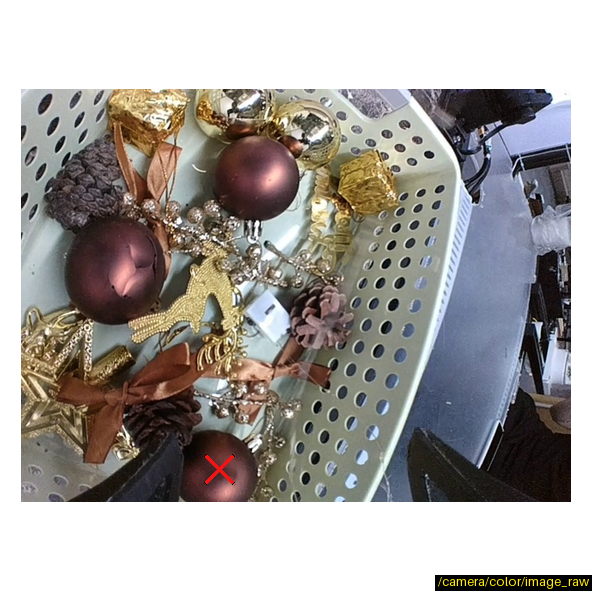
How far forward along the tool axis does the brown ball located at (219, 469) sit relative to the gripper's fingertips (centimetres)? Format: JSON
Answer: {"estimate_cm": 1.6}
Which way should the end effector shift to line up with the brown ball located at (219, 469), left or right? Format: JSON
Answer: {"estimate": "left"}
